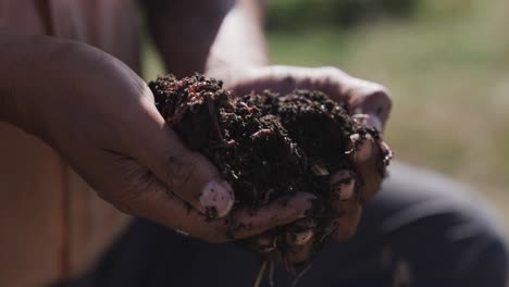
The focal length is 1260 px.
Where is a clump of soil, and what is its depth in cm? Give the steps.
Pixel: (262, 139)
Edge pixels: (149, 85), (382, 170)
Size in pixels = √((382 - 149)² + (170 - 85)²) = 248 px
Actual size ≈ 13.5 cm
Depth = focal length · actual size / size in pixels = 1260 · 13.5 / 248 = 68.6 cm
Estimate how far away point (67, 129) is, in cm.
65.2
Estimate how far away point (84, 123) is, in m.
0.65
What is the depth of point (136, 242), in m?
0.91
